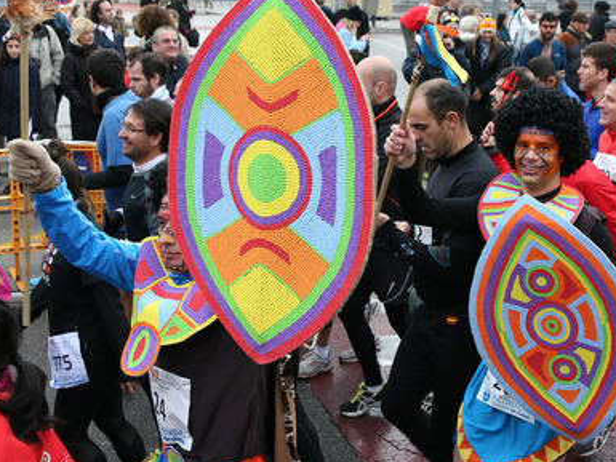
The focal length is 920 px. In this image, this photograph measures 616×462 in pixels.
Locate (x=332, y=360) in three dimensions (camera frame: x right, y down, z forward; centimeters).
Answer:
(16, 83, 590)

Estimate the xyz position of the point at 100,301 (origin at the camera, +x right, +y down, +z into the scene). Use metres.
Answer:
(-0.85, 0.29, 3.84)

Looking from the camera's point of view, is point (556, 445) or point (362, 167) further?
point (556, 445)

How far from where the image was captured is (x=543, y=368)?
3.14 metres

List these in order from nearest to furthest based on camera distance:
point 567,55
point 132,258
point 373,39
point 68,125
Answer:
point 132,258 → point 567,55 → point 68,125 → point 373,39

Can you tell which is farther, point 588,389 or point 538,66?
point 538,66

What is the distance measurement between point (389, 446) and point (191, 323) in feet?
7.92

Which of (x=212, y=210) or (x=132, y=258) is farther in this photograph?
(x=132, y=258)

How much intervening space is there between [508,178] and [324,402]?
2.29 metres

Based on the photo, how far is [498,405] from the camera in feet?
10.8

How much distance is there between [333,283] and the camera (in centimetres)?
244

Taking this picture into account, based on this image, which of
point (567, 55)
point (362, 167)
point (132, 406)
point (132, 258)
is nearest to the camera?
point (362, 167)

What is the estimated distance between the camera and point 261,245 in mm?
2578

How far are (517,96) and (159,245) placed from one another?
1.64m

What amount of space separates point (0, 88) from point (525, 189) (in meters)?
8.09

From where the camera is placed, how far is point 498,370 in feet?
10.5

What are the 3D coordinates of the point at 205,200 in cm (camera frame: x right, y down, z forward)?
(-29, -9, 267)

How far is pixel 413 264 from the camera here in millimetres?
3675

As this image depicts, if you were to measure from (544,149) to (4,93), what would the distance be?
318 inches

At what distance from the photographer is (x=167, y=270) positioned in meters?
2.96

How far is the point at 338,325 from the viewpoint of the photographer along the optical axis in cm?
670

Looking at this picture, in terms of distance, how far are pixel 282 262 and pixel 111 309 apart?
151cm

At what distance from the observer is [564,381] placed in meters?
3.12
